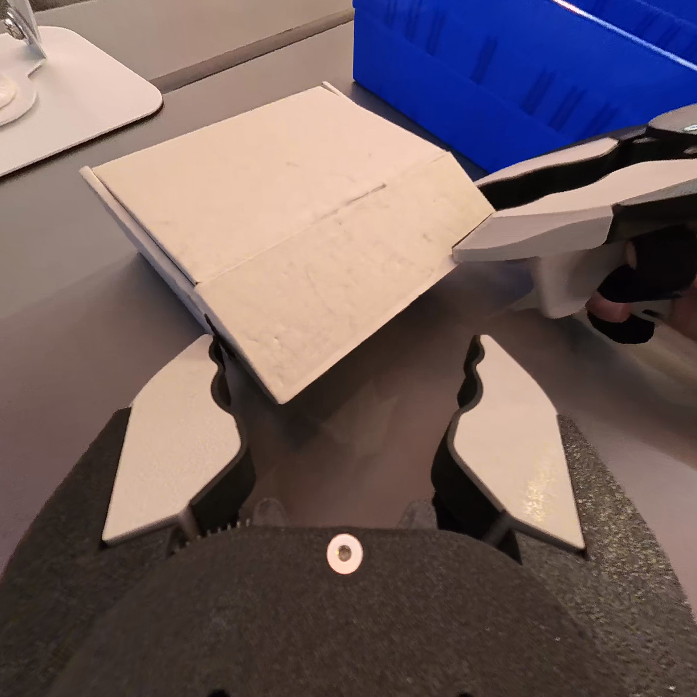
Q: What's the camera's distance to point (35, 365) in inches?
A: 5.9
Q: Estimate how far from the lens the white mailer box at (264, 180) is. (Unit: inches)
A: 5.3
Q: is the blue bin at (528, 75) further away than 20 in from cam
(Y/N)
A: N
